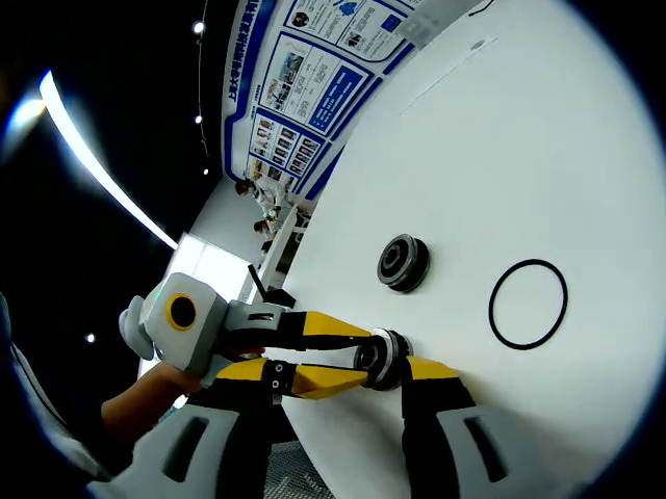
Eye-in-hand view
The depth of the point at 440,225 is 15.6 cm.
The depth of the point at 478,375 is 7.8 cm.
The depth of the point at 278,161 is 319.9 cm.
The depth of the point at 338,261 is 32.3 cm.
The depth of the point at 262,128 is 257.9 cm.
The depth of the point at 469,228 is 12.7 cm.
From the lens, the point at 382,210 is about 26.5 cm away.
